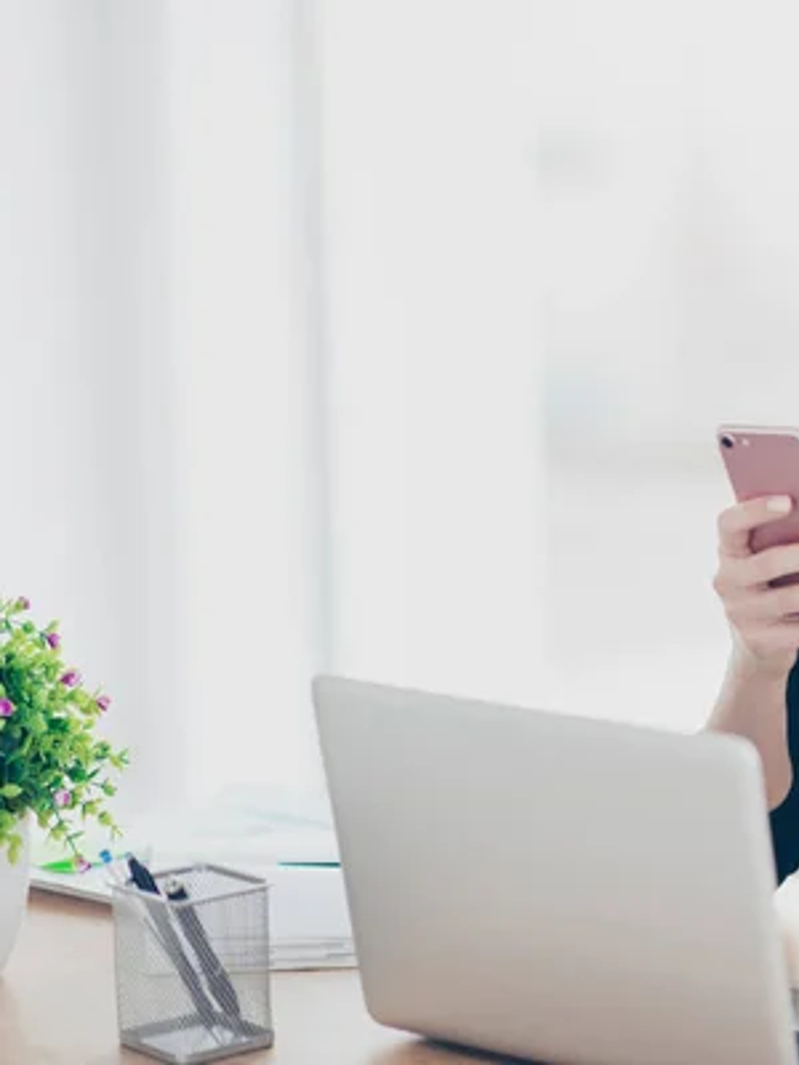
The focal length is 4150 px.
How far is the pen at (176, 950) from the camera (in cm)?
248.5
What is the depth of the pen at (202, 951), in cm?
248.4
